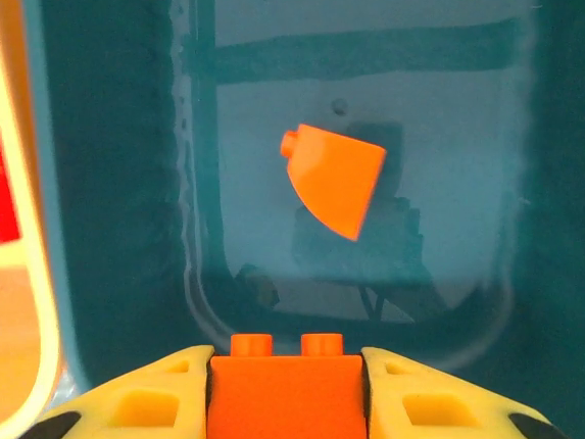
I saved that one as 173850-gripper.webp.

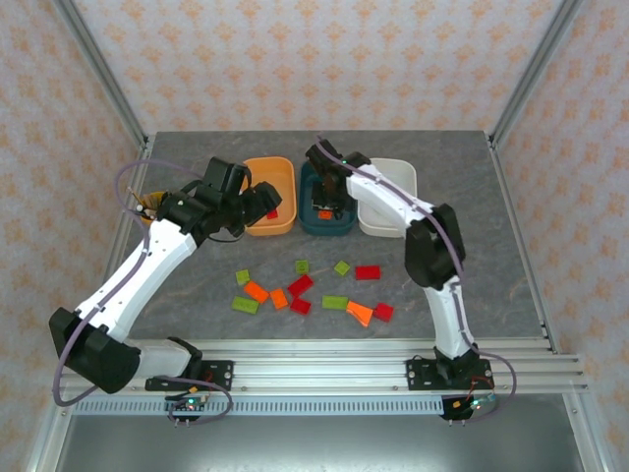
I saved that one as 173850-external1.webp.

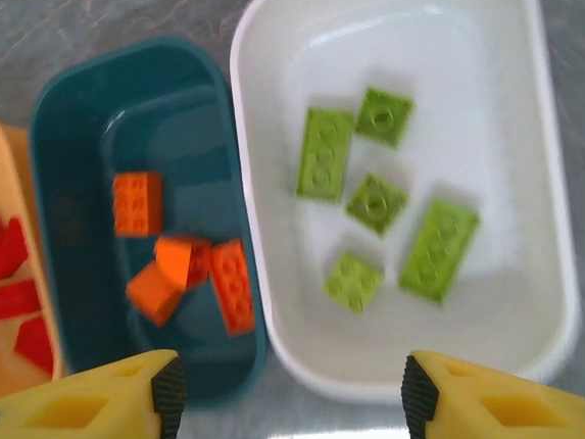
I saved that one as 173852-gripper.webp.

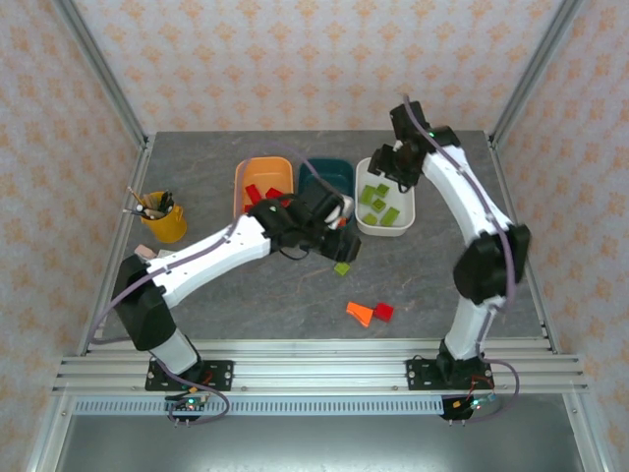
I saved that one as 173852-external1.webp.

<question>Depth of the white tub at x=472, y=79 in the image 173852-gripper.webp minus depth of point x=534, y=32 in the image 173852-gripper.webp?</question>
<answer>6.2 cm</answer>
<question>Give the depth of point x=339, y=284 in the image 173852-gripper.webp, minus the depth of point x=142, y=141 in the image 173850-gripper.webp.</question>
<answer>11.4 cm</answer>
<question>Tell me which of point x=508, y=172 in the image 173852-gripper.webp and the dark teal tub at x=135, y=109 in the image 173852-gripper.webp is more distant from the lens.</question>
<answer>the dark teal tub at x=135, y=109 in the image 173852-gripper.webp</answer>
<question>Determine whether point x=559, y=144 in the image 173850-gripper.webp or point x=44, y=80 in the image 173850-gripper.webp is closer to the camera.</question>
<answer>point x=44, y=80 in the image 173850-gripper.webp</answer>
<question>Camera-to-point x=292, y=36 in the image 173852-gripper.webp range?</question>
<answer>25.5 cm</answer>
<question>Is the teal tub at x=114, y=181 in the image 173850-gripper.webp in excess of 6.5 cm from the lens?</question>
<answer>yes</answer>
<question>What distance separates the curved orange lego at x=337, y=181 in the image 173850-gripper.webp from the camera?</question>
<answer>13.0 cm</answer>
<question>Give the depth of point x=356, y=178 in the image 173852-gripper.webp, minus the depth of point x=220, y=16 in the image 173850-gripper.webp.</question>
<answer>12.2 cm</answer>
